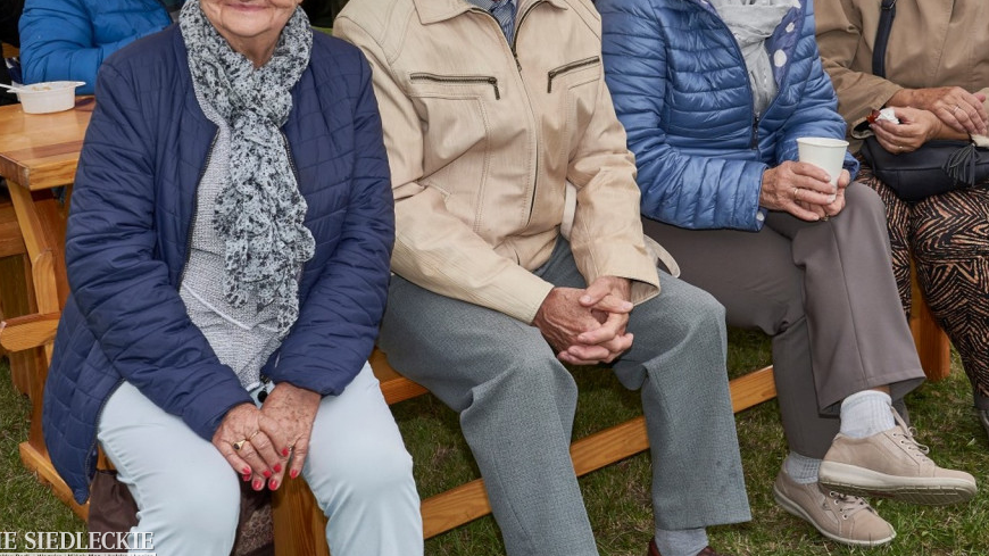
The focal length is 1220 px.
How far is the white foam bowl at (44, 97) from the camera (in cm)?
305.9
